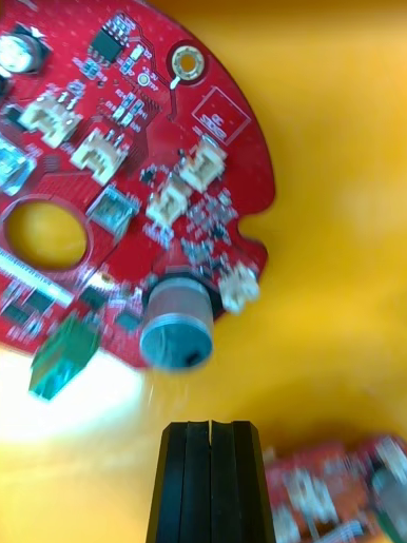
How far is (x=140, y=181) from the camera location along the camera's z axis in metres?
0.090

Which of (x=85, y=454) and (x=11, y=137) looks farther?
(x=85, y=454)

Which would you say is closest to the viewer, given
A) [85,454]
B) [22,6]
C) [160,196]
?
[22,6]

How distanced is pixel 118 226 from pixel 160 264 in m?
0.014

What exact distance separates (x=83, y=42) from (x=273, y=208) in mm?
58

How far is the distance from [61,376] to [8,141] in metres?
0.055

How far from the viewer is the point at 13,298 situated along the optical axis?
10.5 centimetres

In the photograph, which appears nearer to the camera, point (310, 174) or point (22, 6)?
point (22, 6)

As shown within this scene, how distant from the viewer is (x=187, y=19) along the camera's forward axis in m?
0.084

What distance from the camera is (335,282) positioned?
118 mm

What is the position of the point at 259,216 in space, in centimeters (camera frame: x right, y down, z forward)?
(1.5, -1.4, 10.6)

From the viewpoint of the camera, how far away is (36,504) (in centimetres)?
14.5

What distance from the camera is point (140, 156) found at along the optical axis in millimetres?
87

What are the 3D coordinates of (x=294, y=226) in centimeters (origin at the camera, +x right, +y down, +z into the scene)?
(2.4, -1.2, 10.9)

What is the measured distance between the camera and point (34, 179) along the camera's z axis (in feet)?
0.290

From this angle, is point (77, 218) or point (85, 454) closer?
point (77, 218)

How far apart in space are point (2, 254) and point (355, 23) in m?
0.097

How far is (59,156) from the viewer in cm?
8.6

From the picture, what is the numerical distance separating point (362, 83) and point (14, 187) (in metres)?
0.083

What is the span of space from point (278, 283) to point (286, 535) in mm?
84

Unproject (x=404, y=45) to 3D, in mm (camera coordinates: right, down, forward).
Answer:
(47, -53, 91)

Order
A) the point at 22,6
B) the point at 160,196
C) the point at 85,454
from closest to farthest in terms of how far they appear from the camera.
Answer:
the point at 22,6 → the point at 160,196 → the point at 85,454

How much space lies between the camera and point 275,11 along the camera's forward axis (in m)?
0.085
